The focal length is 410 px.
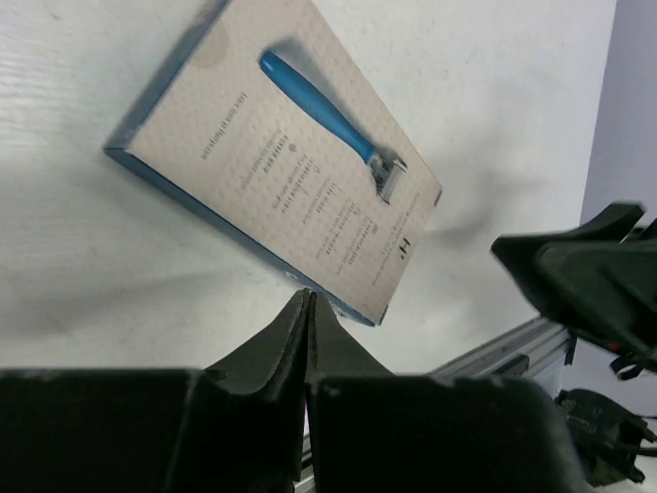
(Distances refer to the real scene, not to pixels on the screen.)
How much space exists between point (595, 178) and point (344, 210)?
1.972 feet

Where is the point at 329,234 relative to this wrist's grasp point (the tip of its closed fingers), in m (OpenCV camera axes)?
(0.006, -0.026, 0.076)

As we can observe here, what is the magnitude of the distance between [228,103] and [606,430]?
1.527 ft

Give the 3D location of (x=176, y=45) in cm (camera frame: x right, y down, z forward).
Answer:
(-6.9, -9.5, 18.5)

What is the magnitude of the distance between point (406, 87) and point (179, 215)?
194 millimetres

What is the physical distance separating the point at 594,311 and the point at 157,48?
262mm

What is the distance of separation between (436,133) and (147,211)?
0.787 feet

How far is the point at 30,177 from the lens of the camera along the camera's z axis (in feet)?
0.514

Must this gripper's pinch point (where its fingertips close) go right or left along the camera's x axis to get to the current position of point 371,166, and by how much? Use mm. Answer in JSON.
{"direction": "right", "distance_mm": 31}

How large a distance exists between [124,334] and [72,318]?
24 mm

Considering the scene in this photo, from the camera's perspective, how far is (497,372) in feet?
1.601

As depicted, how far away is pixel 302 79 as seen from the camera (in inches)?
7.64

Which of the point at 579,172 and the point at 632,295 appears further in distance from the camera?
the point at 579,172

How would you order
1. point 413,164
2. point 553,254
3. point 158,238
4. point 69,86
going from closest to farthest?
point 69,86
point 158,238
point 553,254
point 413,164

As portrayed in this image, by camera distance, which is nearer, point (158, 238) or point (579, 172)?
point (158, 238)

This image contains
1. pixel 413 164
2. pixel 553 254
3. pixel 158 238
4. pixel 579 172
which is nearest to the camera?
pixel 158 238

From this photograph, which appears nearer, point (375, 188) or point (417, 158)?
point (375, 188)

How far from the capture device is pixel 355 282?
0.812ft

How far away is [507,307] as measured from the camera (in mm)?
495

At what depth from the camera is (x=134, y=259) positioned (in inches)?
7.45

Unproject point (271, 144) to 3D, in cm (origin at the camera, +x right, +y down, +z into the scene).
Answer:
(-2.6, -5.0, 19.0)

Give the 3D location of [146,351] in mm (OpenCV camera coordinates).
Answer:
(-90, 50, 201)

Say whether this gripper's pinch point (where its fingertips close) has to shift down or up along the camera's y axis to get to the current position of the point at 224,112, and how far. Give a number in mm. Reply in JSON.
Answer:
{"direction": "up", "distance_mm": 76}

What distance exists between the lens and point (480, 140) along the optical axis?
1.257 ft

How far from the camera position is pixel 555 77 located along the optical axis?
18.69 inches

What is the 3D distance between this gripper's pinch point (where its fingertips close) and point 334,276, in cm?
8.5

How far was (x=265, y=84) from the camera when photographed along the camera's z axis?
18.1 cm
